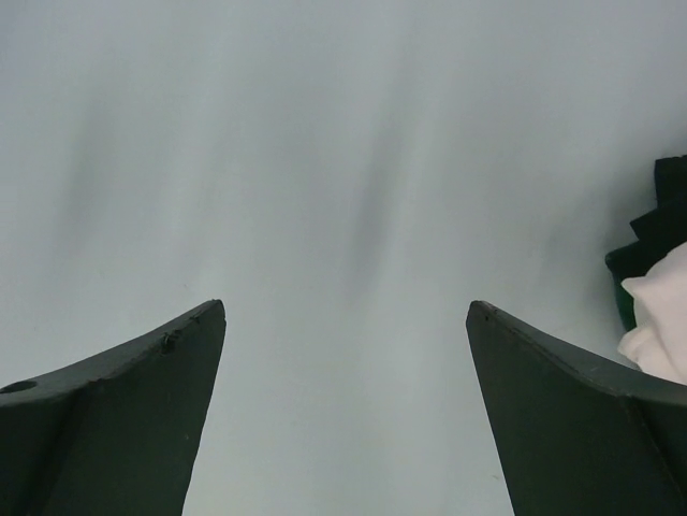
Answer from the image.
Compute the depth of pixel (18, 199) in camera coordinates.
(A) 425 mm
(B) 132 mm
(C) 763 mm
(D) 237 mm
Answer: (A) 425 mm
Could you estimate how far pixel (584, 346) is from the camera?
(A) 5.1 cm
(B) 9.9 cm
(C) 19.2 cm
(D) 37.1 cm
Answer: (D) 37.1 cm
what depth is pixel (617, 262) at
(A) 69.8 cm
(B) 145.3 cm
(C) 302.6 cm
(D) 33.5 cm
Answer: (D) 33.5 cm
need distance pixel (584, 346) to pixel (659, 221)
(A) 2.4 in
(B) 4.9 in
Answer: (B) 4.9 in
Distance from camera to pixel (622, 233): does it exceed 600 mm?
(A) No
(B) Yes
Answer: (A) No
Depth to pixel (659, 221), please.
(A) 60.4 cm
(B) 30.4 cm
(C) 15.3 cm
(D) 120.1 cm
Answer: (B) 30.4 cm
